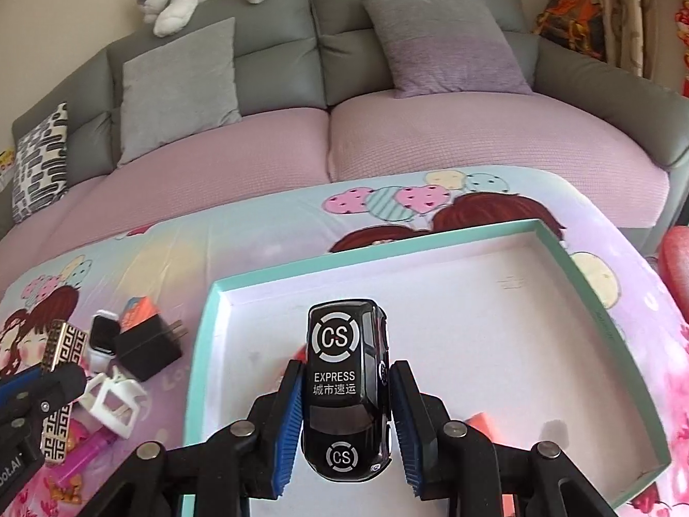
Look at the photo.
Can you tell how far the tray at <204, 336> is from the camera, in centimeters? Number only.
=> 22.2
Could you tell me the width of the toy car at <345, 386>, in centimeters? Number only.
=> 2.9
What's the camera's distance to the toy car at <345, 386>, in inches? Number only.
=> 4.0
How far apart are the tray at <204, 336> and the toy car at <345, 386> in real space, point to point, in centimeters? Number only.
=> 16.1
